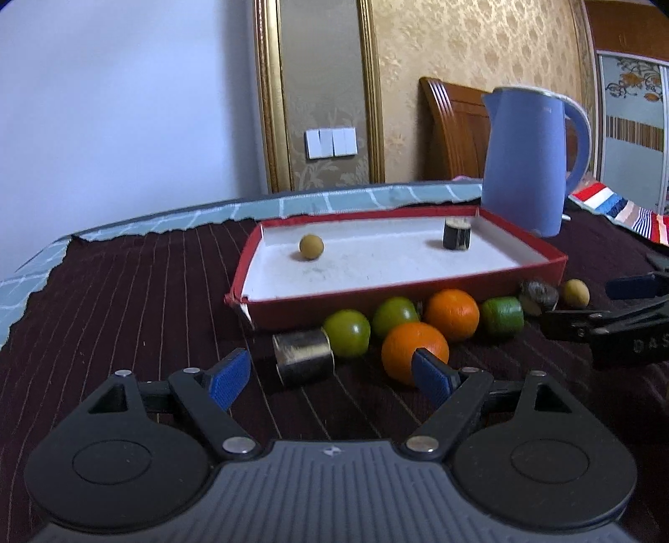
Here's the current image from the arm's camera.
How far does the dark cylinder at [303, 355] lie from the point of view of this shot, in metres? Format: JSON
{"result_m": 0.19}
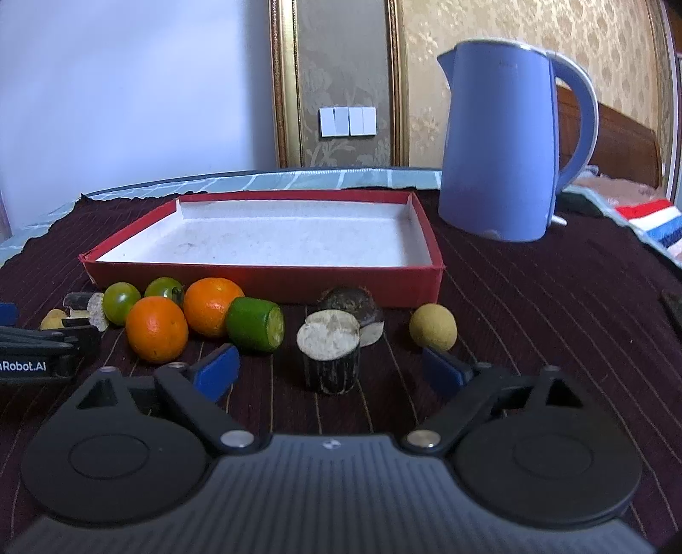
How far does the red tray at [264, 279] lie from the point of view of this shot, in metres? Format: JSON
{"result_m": 0.22}
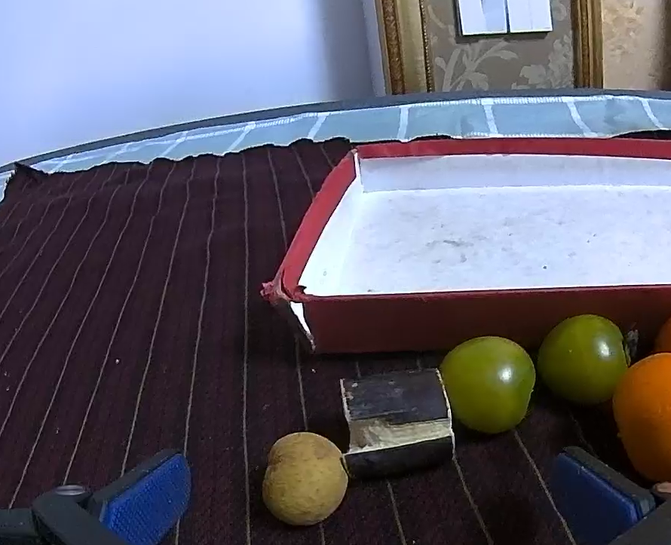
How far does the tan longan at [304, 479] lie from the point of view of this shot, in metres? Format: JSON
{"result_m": 0.16}
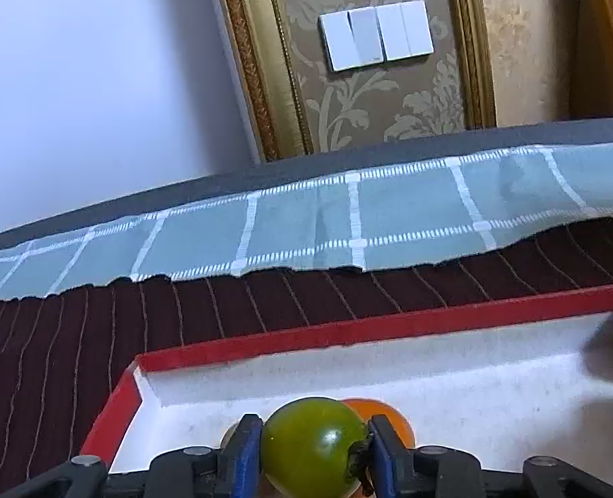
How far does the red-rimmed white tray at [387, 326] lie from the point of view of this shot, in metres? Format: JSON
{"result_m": 0.23}
